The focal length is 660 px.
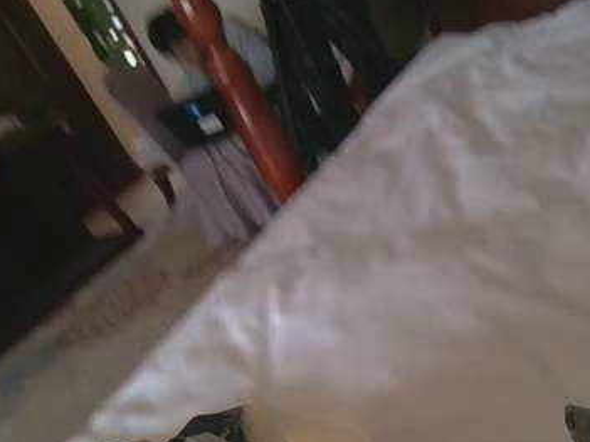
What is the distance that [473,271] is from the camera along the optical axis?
617mm

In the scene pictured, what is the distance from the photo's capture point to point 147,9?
4.403 m

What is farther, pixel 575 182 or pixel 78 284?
pixel 78 284

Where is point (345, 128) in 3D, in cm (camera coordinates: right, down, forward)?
(19.2, -33.7, 244.0)

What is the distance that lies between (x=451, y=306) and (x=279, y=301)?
0.239 meters

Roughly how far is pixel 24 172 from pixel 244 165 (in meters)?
1.340

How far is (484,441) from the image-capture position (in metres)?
0.445

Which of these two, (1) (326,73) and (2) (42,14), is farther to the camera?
(2) (42,14)

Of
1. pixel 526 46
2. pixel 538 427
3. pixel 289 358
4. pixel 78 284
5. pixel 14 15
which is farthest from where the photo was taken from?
pixel 14 15

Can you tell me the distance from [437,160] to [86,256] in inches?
125.37

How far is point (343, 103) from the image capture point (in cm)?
240.2

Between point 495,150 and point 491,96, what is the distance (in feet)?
0.810

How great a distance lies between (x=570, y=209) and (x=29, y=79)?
15.826 ft

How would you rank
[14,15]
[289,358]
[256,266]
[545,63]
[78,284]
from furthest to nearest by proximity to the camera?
[14,15], [78,284], [545,63], [256,266], [289,358]

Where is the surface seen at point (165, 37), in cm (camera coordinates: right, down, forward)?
(-53.5, -77.4, 294.7)

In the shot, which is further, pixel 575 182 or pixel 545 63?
pixel 545 63

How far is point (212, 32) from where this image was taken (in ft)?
4.406

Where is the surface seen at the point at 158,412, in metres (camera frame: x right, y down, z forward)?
(-0.139, 0.199, 0.692)

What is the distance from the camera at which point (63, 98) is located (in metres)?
5.054

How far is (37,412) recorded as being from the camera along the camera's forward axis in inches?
96.80

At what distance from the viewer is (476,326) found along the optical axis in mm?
551

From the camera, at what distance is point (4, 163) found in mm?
3393

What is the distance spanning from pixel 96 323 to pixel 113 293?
289 millimetres
